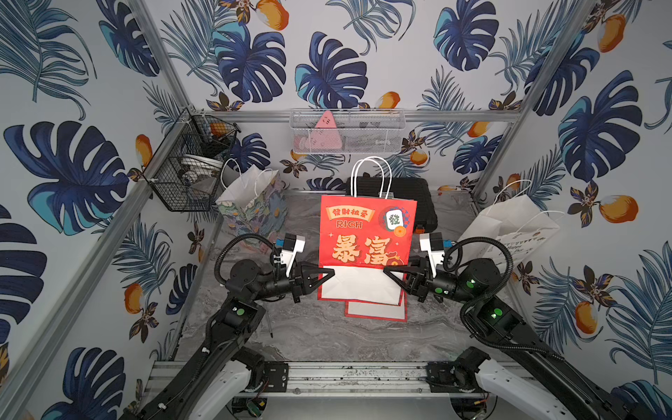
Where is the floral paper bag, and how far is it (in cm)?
(255, 198), 85.7 cm
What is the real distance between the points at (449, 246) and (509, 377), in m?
0.343
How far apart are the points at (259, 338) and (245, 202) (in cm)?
43.9
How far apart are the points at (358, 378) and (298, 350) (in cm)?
19.9
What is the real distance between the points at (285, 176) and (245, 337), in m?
0.801
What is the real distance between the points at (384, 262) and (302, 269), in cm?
19.1
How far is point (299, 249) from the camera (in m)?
0.576
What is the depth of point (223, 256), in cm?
47.4
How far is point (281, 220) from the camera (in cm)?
108.3
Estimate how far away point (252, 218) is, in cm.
87.6
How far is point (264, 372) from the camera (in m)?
0.701
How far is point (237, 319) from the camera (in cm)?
54.7
